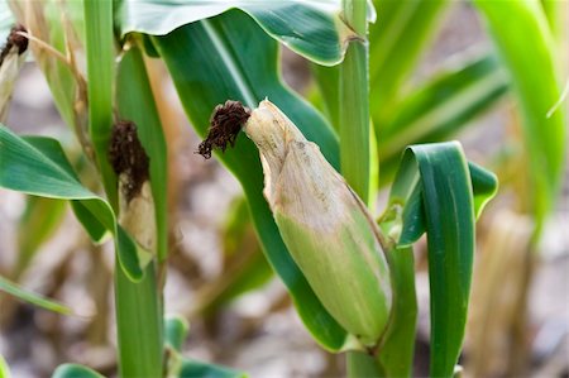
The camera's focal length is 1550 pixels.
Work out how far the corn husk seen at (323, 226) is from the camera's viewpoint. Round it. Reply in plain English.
I'd estimate 1.2 m.

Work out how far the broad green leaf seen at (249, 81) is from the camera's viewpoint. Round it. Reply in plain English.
I'd estimate 1.3 m.

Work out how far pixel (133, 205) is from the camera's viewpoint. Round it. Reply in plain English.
I'd estimate 1.3 m.

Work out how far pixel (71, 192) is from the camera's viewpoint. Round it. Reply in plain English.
I'd estimate 1.2 m.

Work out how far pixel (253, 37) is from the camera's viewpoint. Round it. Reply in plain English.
I'd estimate 1.3 m.

